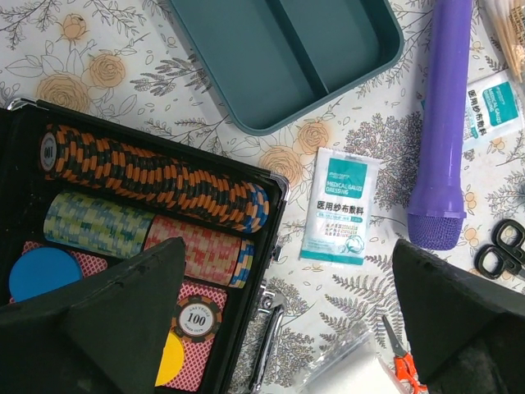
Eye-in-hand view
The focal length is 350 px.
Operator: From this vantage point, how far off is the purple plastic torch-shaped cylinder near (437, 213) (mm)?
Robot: The camera is 286mm from the purple plastic torch-shaped cylinder near (437, 213).
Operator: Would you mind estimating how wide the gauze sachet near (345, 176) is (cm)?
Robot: Something like 5.7cm.
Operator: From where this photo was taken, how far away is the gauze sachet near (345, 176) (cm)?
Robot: 31.6cm.
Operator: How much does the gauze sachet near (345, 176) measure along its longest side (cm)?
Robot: That's around 9.9cm.
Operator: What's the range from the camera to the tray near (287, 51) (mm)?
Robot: 299mm, roughly.
